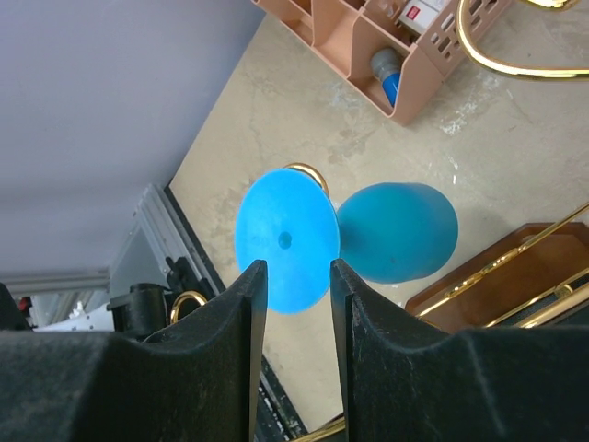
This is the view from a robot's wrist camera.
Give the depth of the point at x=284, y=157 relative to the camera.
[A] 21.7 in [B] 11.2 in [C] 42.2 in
A
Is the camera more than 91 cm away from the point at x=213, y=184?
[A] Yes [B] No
B
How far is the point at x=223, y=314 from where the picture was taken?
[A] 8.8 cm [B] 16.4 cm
A
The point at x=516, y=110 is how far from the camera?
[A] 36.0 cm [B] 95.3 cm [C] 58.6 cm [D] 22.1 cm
A
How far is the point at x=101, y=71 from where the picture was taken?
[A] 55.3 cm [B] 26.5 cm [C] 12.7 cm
A
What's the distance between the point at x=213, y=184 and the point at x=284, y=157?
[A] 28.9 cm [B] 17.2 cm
B
